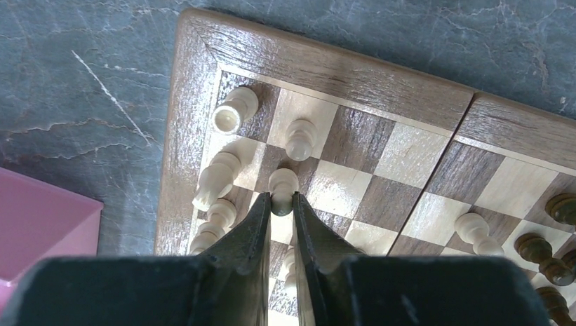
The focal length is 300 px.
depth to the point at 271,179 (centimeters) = 16.1
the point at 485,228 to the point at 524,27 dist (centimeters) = 10.3
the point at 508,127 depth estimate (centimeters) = 14.5
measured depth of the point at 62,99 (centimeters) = 18.9
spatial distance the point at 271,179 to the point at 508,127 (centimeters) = 12.0
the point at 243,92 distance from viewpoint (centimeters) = 14.3
